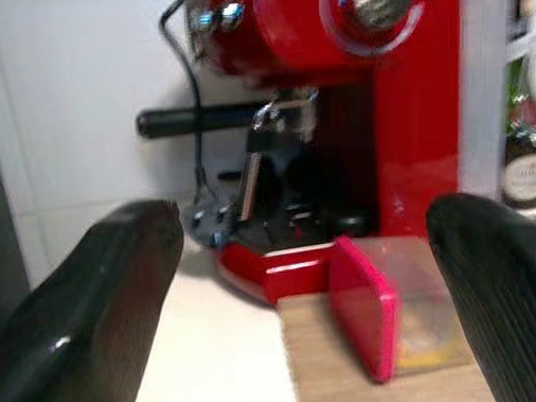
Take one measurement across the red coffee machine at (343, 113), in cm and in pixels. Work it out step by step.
Physical size ≈ 27.8 cm
Edge pixels: (190, 114), (503, 112)
Apparent size = √((503 - 190)² + (114 - 112)²) = 313 px
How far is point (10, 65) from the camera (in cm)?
50.2
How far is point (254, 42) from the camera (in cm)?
30.7
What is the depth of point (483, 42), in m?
0.338
